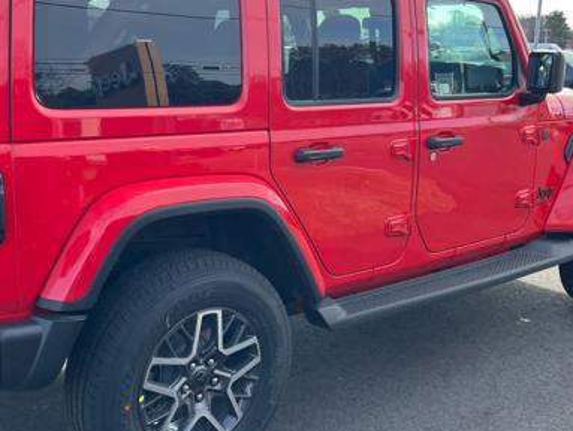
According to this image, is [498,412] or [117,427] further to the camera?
[498,412]

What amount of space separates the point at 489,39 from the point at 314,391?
205 centimetres

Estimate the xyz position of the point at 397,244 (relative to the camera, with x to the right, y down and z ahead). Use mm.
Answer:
(505, 133, 3388)

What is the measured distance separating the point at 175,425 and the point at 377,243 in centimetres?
122

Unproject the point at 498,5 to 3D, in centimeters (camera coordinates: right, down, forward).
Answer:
(114, -113, 397)

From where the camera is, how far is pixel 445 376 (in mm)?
3740

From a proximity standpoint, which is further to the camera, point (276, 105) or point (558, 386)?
point (558, 386)

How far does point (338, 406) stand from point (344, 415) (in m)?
0.08

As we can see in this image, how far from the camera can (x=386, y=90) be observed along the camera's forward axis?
328cm

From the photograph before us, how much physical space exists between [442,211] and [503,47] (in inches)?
42.5

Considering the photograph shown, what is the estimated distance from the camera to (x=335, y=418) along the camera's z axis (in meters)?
3.26

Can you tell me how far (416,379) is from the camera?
12.1 ft

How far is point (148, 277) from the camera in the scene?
2484 millimetres

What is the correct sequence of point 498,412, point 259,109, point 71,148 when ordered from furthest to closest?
point 498,412 > point 259,109 > point 71,148

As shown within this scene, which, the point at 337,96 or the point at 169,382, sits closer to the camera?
the point at 169,382

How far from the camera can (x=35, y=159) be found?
2.18 metres

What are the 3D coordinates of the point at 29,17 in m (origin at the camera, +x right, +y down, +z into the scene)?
(-0.80, -0.62, 2.17)

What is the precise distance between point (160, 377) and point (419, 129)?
165 centimetres

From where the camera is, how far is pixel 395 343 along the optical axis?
4.13m

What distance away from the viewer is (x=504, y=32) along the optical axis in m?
4.02

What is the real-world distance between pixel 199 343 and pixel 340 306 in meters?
0.75

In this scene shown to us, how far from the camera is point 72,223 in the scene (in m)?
2.30

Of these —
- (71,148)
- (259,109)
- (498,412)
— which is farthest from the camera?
(498,412)
